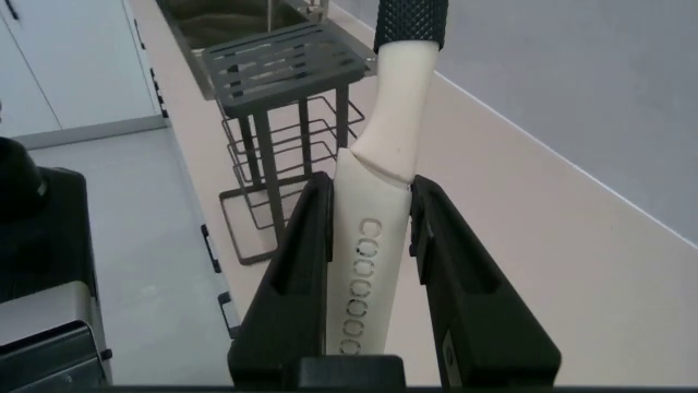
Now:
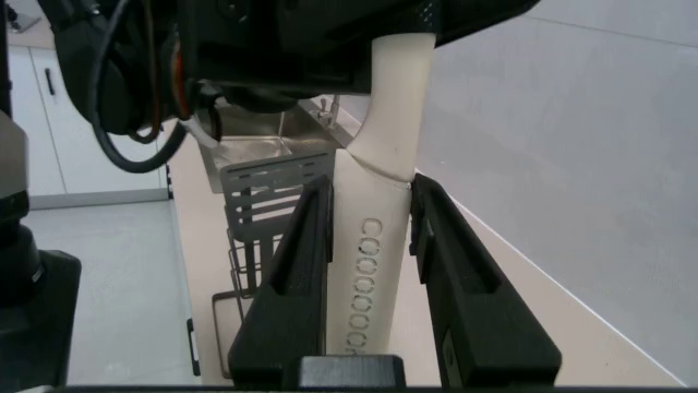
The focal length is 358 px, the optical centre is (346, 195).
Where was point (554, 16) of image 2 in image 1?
out of view
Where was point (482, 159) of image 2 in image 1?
[489, 42]
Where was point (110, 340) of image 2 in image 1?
[135, 262]
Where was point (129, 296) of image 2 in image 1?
[144, 222]
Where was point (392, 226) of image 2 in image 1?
moved
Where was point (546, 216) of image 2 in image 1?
[557, 96]
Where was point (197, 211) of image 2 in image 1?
[192, 118]
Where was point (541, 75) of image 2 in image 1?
out of view
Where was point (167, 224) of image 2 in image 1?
[168, 151]
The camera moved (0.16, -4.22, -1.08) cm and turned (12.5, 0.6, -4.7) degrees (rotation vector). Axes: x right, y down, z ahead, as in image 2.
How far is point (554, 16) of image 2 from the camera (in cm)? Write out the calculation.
In image 1: out of view, so can't triangulate
Depth ≈ 58.2 cm
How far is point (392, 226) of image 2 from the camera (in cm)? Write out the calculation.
In image 1: it moved, so can't triangulate
Depth ≈ 11.4 cm
